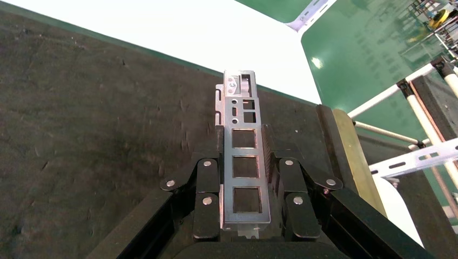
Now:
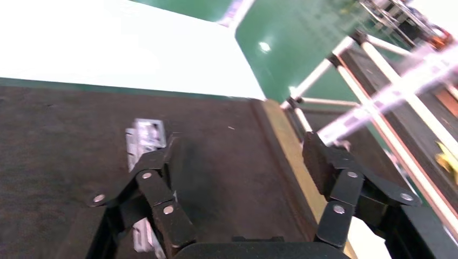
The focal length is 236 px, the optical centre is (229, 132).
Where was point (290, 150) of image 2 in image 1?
[357, 173]
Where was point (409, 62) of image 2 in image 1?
out of view
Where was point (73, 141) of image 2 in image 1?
[139, 105]
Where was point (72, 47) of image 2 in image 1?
[147, 20]
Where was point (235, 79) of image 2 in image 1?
[296, 85]
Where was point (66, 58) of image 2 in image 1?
[140, 28]
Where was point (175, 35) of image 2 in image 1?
[244, 28]
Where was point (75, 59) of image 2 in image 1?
[149, 32]
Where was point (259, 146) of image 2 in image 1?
[323, 158]
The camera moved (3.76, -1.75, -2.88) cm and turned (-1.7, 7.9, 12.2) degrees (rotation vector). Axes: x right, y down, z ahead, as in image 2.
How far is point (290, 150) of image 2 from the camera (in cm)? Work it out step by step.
Match in image 1: (357, 173)
Lens distortion: small
Without the rotation = (357, 173) rotated by (1.7, -7.9, -12.2) degrees = (322, 141)
Parallax in x = 322 − 290 = 32 px
Pixels from centre = 322 − 229 = 93 px
Depth = (focal length × move right − pixels from centre × move ahead) / parallax = (236 × 3.76 − 93 × (-2.88)) / 32 = (887.36 − (-267.84)) / 32 = 1155.2 / 32 = 36.1 cm
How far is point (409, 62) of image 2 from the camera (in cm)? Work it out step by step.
Match in image 1: out of view, so can't triangulate
Depth by eye ≈ 100.4 cm
